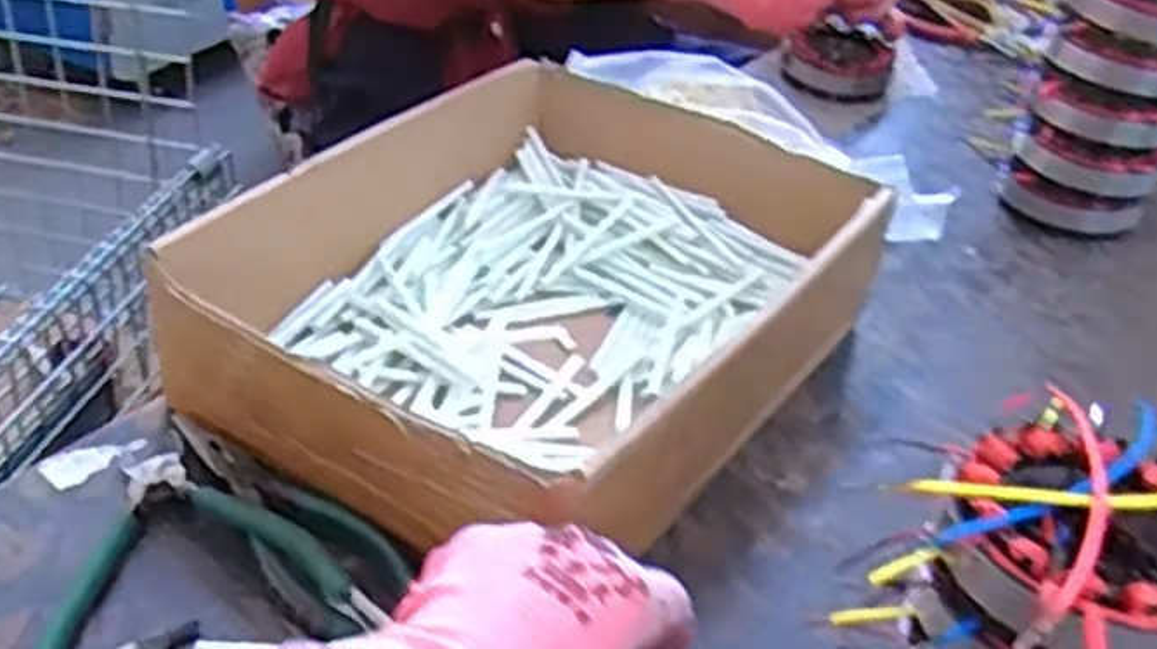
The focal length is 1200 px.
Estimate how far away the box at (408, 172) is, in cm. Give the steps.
Edges: (145, 265), (881, 265)
Actual size ≈ 37.6 cm
Size in pixels = 881 - 145 = 736 px
Depth = focal length × actual size / size in pixels = 1200 × 37.6 / 736 = 61.3 cm
